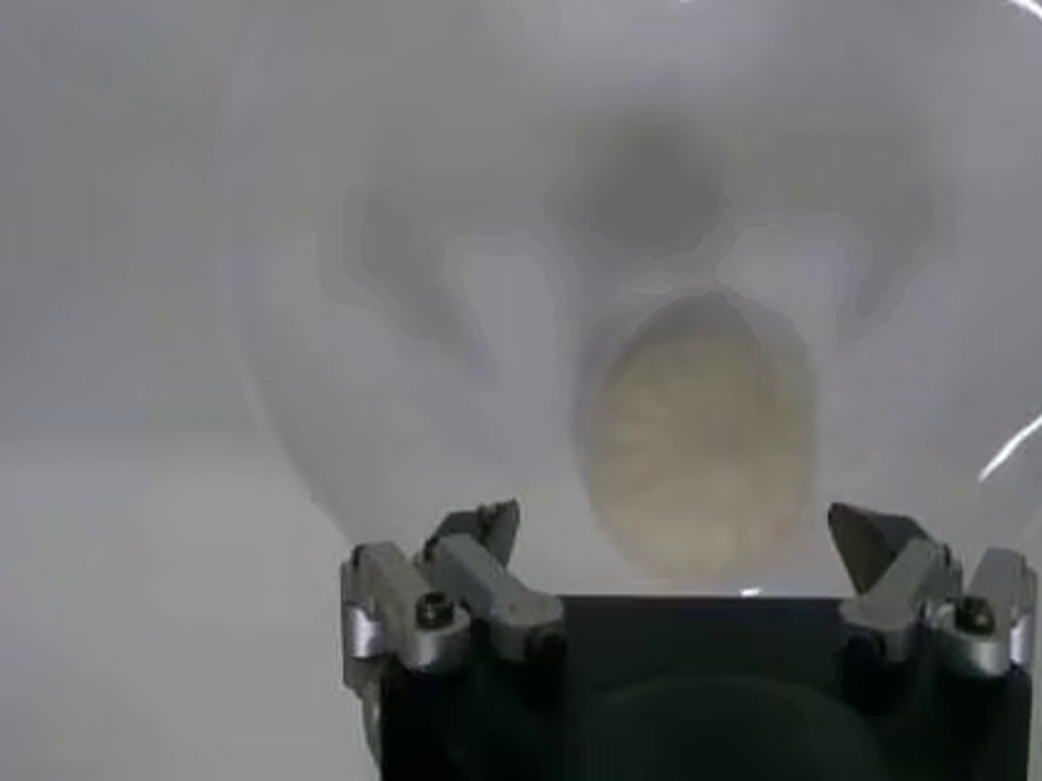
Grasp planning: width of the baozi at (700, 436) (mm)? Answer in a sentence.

To fit around the baozi at (700, 436), the fingers should spread 84 mm.

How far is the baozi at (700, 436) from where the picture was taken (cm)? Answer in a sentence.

In this image, the depth of the baozi at (700, 436) is roughly 29 cm.

